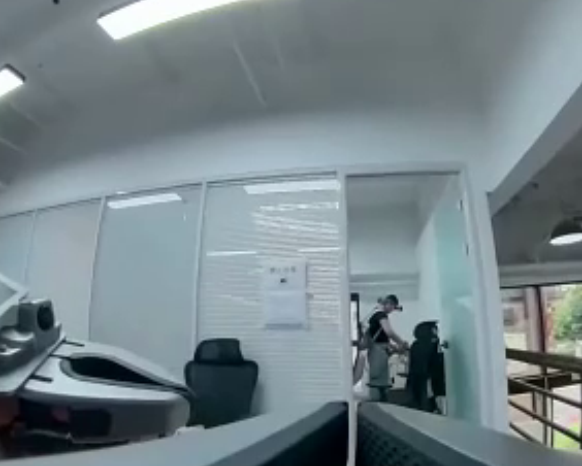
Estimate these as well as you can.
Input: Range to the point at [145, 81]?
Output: Roughly 3123 millimetres from the viewpoint.
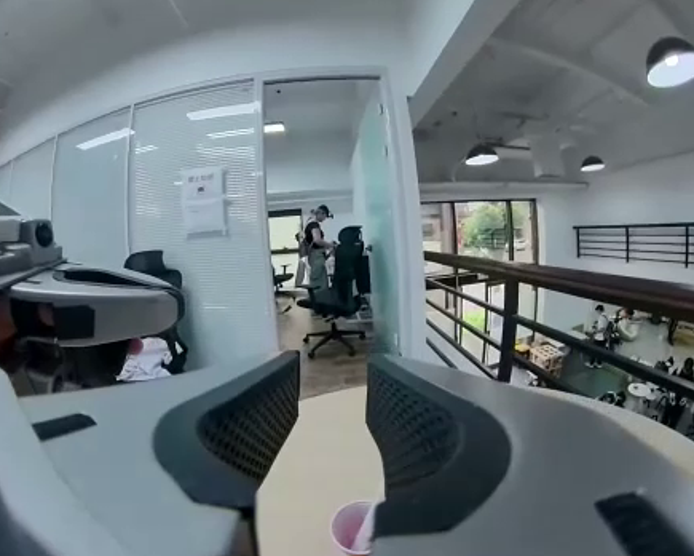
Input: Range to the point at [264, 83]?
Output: Roughly 1339 millimetres from the viewpoint.
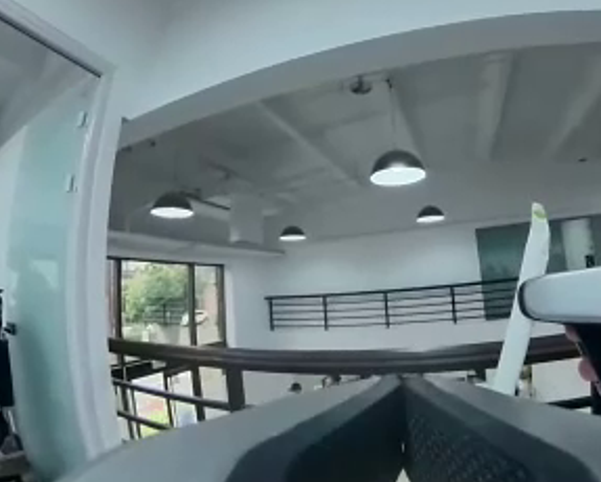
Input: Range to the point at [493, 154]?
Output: Roughly 5252 millimetres from the viewpoint.
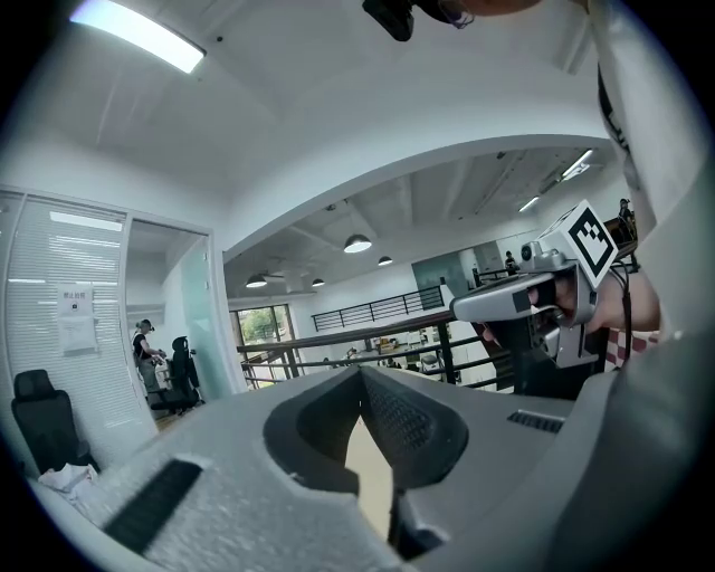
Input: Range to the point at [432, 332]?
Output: Roughly 6806 millimetres from the viewpoint.
